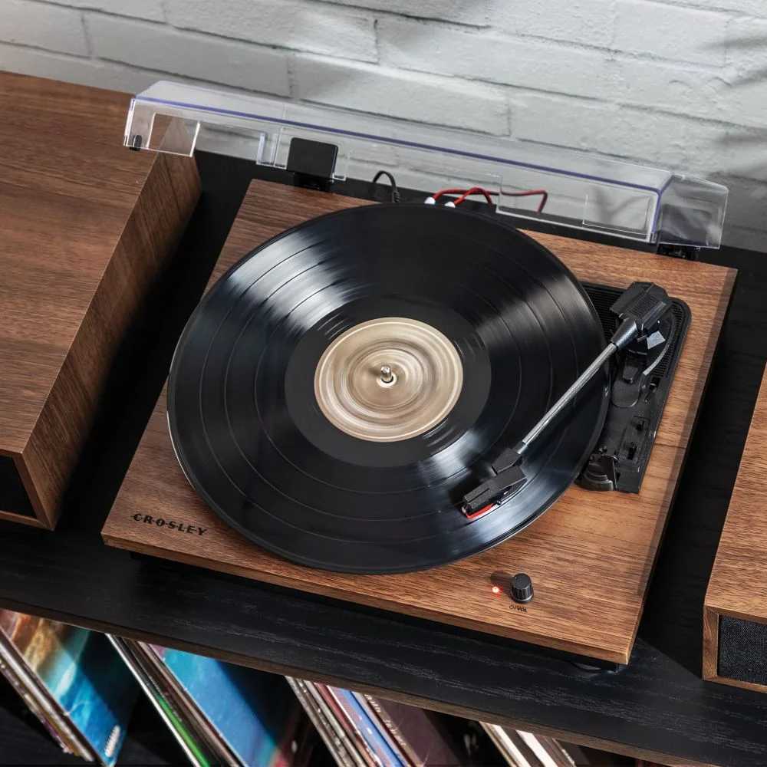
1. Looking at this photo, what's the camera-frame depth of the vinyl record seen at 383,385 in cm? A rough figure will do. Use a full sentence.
The vinyl record seen at 383,385 sits 138cm from the camera.
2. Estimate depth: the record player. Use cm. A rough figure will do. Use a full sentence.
Relative to the camera, the record player sits at a depth of 138cm.
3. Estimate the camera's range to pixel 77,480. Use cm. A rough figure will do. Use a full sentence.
The depth of pixel 77,480 is 144cm.
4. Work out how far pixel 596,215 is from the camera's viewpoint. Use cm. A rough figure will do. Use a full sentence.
In this image, the depth of pixel 596,215 is roughly 143cm.
